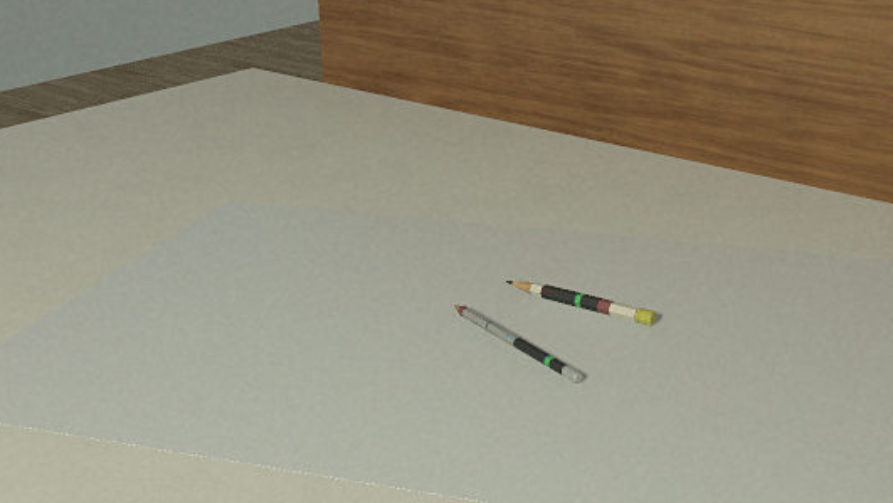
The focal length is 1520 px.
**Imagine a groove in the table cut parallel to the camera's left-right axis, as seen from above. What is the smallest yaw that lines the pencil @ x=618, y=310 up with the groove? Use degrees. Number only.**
39

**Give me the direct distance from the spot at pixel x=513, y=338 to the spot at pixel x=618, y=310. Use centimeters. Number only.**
8

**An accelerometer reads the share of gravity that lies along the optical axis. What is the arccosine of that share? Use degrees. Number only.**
70

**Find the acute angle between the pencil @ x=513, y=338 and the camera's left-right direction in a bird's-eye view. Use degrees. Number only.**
59

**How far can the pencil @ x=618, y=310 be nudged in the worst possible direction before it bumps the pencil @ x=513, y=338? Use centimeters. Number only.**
5

